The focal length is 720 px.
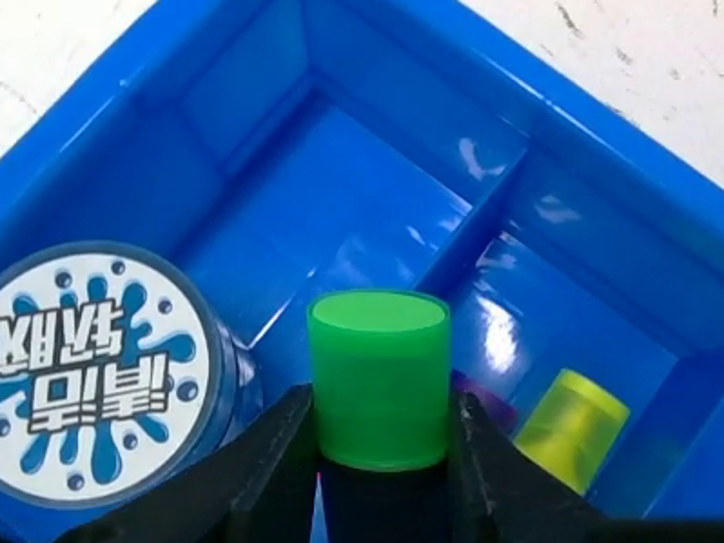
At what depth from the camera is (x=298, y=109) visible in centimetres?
25.8

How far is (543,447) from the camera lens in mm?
213

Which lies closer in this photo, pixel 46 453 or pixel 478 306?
pixel 46 453

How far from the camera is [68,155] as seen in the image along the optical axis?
0.175 metres

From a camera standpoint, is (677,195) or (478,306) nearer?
(677,195)

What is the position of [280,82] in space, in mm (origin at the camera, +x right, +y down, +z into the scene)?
(-26, -61, 238)

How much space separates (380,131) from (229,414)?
0.122 m

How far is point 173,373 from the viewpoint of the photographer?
16.7cm

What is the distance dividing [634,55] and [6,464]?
0.250 m

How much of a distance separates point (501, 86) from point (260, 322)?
0.113 meters

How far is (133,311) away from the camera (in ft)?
0.562

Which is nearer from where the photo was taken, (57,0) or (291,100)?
(291,100)

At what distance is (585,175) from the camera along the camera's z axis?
0.186 meters

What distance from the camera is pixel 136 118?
187mm

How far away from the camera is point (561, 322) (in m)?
0.240

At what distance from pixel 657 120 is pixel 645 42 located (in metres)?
0.033

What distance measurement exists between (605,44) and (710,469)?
0.533 ft

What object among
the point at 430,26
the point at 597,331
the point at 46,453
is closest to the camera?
the point at 46,453

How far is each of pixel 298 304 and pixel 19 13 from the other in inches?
6.09

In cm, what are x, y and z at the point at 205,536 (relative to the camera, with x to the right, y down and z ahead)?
(-1.6, 2.7, 7.2)

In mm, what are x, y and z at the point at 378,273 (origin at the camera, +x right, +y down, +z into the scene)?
(6, 1, 246)

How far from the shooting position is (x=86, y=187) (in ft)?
0.612

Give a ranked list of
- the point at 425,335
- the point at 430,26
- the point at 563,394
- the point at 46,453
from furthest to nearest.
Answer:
1. the point at 563,394
2. the point at 430,26
3. the point at 46,453
4. the point at 425,335
